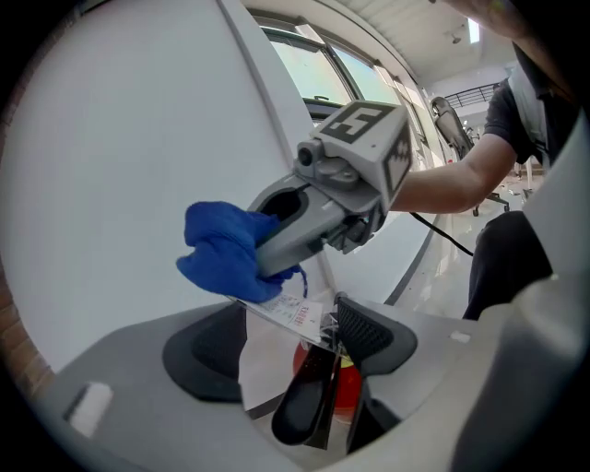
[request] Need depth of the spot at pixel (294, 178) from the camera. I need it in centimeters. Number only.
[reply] 15.0
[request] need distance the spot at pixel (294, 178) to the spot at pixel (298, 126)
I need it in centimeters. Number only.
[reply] 20.6
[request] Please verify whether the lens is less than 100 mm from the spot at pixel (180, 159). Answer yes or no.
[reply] No.
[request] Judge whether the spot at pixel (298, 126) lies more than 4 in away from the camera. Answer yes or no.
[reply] Yes.
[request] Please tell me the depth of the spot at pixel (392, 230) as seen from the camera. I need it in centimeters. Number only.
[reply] 46.5
